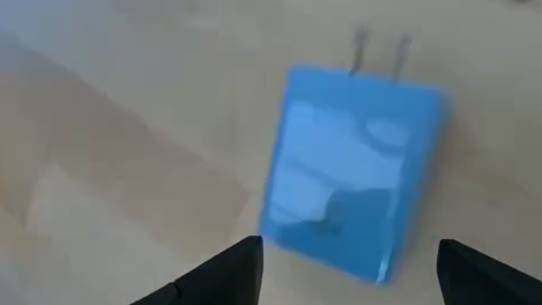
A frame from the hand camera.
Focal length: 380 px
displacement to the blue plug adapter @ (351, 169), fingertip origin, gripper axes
It needs 0 mm to the right, 25 mm up and 2 mm forward.
